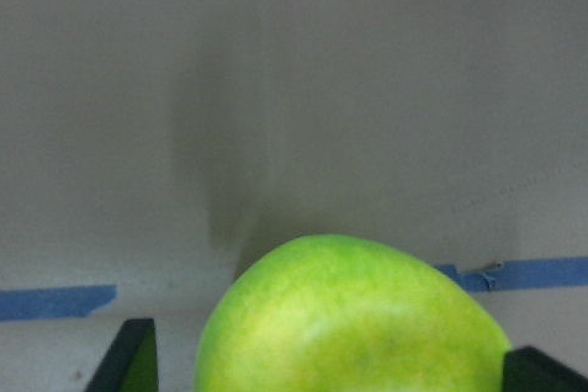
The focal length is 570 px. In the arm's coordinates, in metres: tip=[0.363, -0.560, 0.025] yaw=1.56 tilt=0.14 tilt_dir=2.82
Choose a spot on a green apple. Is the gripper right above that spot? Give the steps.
Green apple: at (338, 324)
Going straight down, the gripper lands at: (327, 327)
Error right in the image ~ 0.000 m
Error up in the image ~ 0.009 m
Image right, in the arm's axes = (cos(yaw), sin(yaw)) = (cos(1.56), sin(1.56)) = (0.011, 1.000)
Image up, in the arm's axes = (-sin(yaw), cos(yaw)) = (-1.000, 0.011)
Move = error right * image right + error up * image up = 0.000 * (0.011, 1.000) + 0.009 * (-1.000, 0.011) = (-0.009, 0.000) m
Target = tip + move = (0.363, -0.560) + (-0.009, 0.000) = (0.354, -0.560) m
Length of the move = sqrt((-0.009)**2 + 0.000**2) = 0.009 m
Lined up (within 0.02 m)? 0.009 < 0.02, so yes
